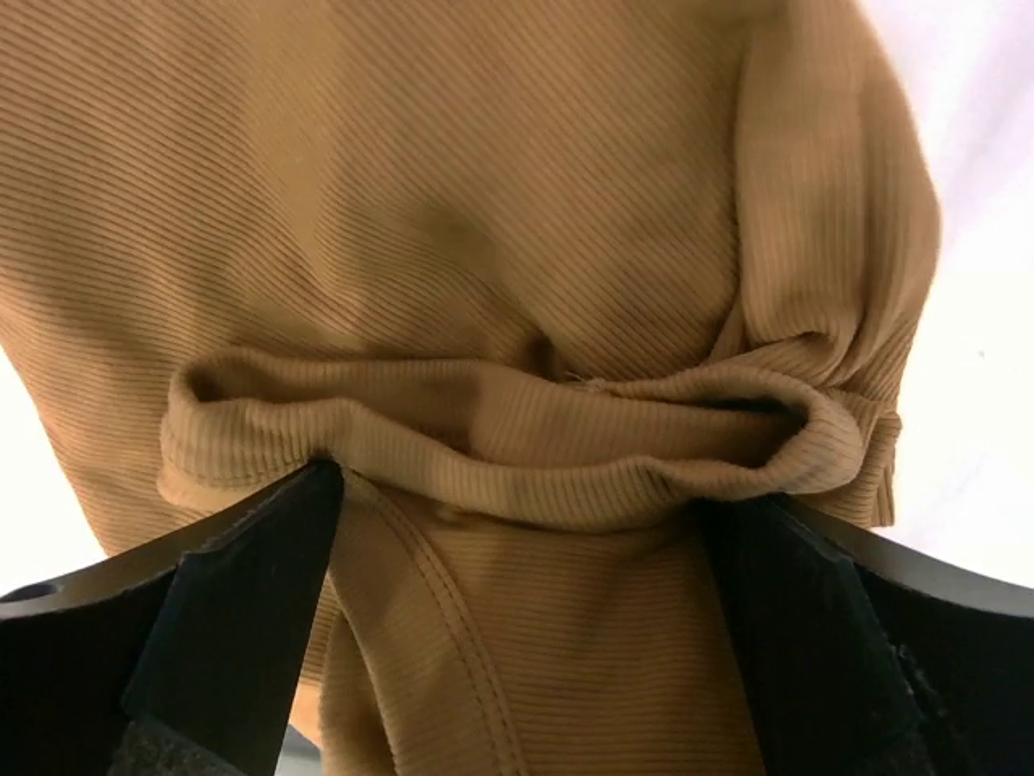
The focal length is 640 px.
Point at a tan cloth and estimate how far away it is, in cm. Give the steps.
Pixel: (485, 437)
Endpoints: (28, 388), (899, 388)
Size in pixels = 899 - 28 = 871 px
True size ≈ 17.0 cm
Depth = focal length · true size / size in pixels = 640 · 17.0 / 871 = 12.5 cm
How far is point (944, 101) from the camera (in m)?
0.12
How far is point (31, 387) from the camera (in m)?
0.12
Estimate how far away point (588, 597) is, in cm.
11.9
